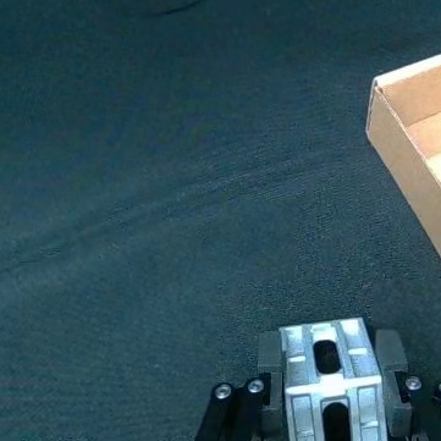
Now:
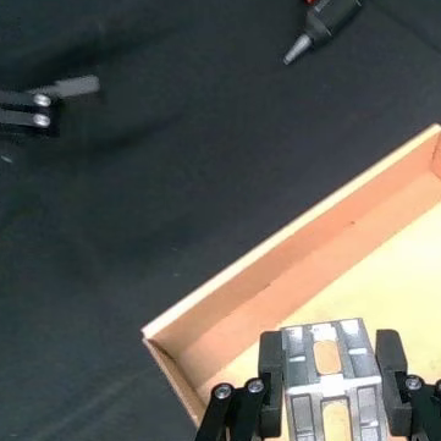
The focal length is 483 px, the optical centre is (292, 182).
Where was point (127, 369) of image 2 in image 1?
[326, 141]
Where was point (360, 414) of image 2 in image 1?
moved
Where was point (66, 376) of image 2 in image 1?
[264, 134]
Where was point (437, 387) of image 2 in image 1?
on the gripper
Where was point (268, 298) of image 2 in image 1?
out of view
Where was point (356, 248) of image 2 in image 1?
out of view
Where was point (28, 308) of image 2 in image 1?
[229, 70]
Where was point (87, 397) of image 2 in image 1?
[284, 155]
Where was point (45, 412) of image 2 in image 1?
[241, 159]
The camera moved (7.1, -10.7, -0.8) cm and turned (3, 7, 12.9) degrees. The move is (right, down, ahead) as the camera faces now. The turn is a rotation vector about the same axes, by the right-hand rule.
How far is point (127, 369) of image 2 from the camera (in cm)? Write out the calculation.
Match in image 1: (326, 141)
Lens distortion: small
Corrected for the turn = (326, 141) rotated by (-3, -7, -12.9) degrees = (260, 166)
Disparity in y = 166 - 369 = -203 px
Pixels from centre = 166 - 182 = -16 px
Depth = (focal length · move down - pixels from centre · move ahead) / disparity = (483 · (-10.7) - (-16) · (-0.8)) / (-203) = (-5168.1 - 12.8) / (-203) = -5180.9 / (-203) = 25.5 cm
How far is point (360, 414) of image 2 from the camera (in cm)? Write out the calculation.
Match in image 1: it moved, so can't triangulate
Depth ≈ 14.7 cm
